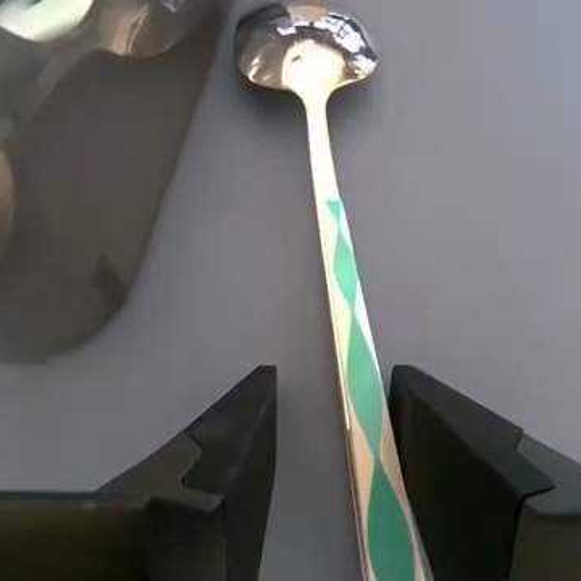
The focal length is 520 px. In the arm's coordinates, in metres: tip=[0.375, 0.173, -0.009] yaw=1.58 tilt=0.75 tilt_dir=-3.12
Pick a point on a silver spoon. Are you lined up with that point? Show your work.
Silver spoon: at (333, 257)
Spot straight below the gripper: (331, 387)
Offset right in the image ≈ 0.001 m
Offset up in the image ≈ 0.024 m
Image right, in the arm's axes = (cos(yaw), sin(yaw)) = (cos(1.58), sin(1.58)) = (-0.009, 1.000)
Image up, in the arm's axes = (-sin(yaw), cos(yaw)) = (-1.000, -0.009)
Move = offset right × image right + offset up × image up = 0.001 × (-0.009, 1.000) + 0.024 × (-1.000, -0.009) = (-0.024, 0.001) m
Target = tip + move = (0.375, 0.173) + (-0.024, 0.001) = (0.351, 0.174) m
Length of the move = √((-0.024)² + 0.001²) = 0.024 m
Lined up (within 0.02 m)? 0.024 ≥ 0.02, so no
